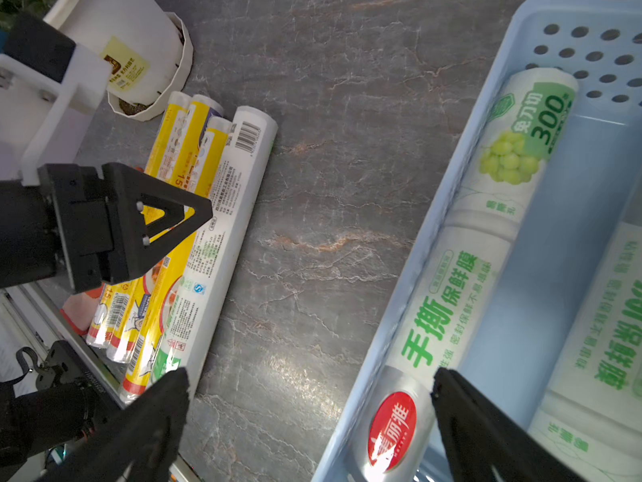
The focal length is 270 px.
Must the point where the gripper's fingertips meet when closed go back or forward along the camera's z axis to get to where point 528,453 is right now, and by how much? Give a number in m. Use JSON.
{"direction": "back", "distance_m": 0.032}

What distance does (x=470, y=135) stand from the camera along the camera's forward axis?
17.1cm

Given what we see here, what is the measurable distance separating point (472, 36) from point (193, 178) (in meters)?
0.312

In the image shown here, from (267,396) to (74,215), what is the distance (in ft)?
0.722

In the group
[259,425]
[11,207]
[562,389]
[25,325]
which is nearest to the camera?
[11,207]

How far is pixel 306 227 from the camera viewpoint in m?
0.285

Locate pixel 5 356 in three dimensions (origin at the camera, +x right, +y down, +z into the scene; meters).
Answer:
(-0.508, 0.173, 0.408)

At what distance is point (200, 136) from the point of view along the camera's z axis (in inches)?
12.17

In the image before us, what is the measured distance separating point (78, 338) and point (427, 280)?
47.2 centimetres

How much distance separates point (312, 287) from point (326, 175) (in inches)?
4.36

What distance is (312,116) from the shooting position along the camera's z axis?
0.305 metres

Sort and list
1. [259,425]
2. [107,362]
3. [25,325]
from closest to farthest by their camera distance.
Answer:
[259,425]
[107,362]
[25,325]

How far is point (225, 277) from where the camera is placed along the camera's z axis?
0.915ft

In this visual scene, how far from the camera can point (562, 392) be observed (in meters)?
0.172

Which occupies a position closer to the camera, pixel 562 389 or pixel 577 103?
pixel 562 389

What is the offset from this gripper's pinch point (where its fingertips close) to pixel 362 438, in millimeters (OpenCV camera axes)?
(34, 82, 101)

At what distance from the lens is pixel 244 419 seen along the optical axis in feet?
0.893

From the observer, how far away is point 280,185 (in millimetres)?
304

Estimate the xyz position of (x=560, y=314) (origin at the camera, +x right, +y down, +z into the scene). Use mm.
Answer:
(174, 50, 208)

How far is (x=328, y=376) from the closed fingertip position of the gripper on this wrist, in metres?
0.172

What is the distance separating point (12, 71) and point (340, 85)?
262 millimetres

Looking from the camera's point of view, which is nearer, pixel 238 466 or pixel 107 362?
pixel 238 466

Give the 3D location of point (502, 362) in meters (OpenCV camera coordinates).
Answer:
(0.137, 0.085, 0.215)

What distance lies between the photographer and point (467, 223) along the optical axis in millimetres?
196

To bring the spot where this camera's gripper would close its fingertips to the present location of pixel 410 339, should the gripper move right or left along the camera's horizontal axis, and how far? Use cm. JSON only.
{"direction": "right", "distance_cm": 6.7}

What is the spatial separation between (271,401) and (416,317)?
0.547ft
